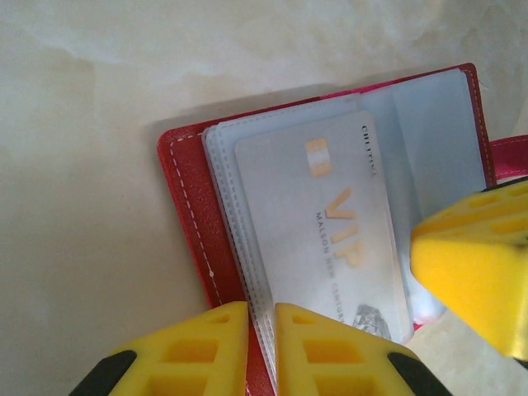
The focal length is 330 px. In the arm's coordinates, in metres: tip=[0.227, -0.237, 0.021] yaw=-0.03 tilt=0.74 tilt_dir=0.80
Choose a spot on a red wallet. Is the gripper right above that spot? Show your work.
Red wallet: at (180, 148)
Where the gripper would land: (260, 318)
Gap right in the image ≈ -0.024 m
Gap up in the image ≈ 0.047 m
Image right, in the arm's axes = (cos(yaw), sin(yaw)) = (cos(-0.03), sin(-0.03)) = (1.000, -0.030)
Image up, in the arm's axes = (-sin(yaw), cos(yaw)) = (0.030, 1.000)
Move = gap right * image right + gap up * image up = -0.024 * (1.000, -0.030) + 0.047 * (0.030, 1.000) = (-0.023, 0.048) m
Target = tip + move = (0.227, -0.237) + (-0.023, 0.048) = (0.204, -0.189) m
Distance to move = sqrt((-0.023)^2 + 0.048^2) = 0.053 m
Lined up (within 0.02 m)? 0.053 >= 0.02, so no
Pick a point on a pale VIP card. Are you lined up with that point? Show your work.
Pale VIP card: at (312, 176)
Where the gripper would land: (260, 318)
Gap right in the image ≈ 0.014 m
Gap up in the image ≈ 0.041 m
Image right, in the arm's axes = (cos(yaw), sin(yaw)) = (cos(-0.03), sin(-0.03)) = (1.000, -0.030)
Image up, in the arm's axes = (-sin(yaw), cos(yaw)) = (0.030, 1.000)
Move = gap right * image right + gap up * image up = 0.014 * (1.000, -0.030) + 0.041 * (0.030, 1.000) = (0.015, 0.041) m
Target = tip + move = (0.227, -0.237) + (0.015, 0.041) = (0.242, -0.196) m
Distance to move = sqrt(0.015^2 + 0.041^2) = 0.044 m
Lined up (within 0.02 m)? 0.044 >= 0.02, so no
